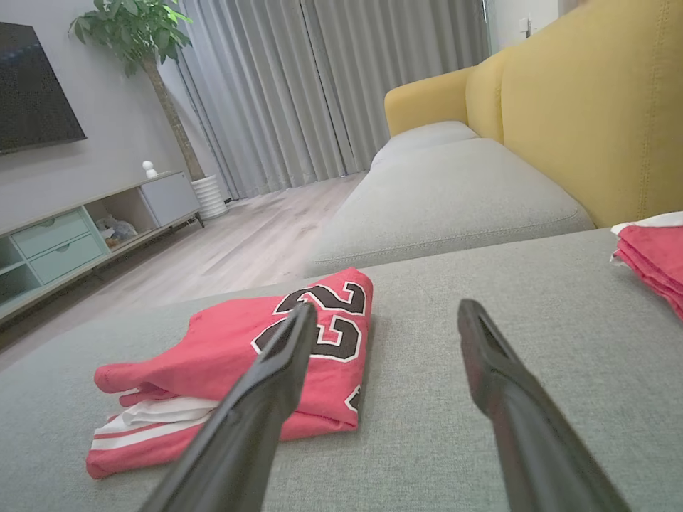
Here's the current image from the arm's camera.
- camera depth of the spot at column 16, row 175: 2.19m
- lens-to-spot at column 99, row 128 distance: 2.80m
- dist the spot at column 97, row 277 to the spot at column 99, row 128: 1.12m
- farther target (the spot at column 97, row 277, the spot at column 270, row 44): the spot at column 270, row 44
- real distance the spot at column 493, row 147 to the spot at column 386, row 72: 2.59m
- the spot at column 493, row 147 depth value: 1.13m
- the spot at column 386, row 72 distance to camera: 3.34m
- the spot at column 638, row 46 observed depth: 0.44m
